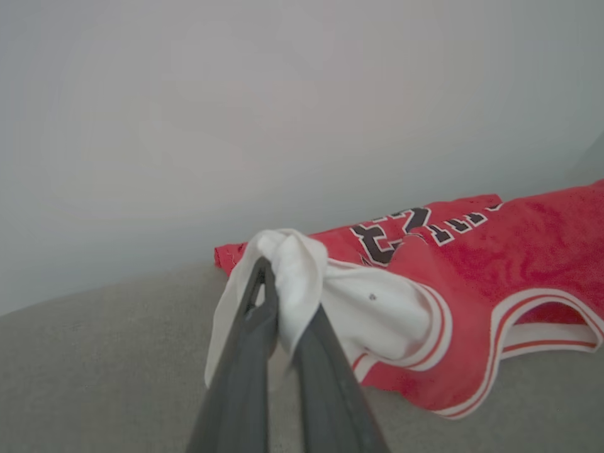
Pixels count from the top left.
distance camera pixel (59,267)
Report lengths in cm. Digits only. 39.5
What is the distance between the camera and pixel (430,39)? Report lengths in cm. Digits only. 31.6
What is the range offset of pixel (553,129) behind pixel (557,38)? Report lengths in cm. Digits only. 10.1
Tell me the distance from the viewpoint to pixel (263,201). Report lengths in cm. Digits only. 40.1
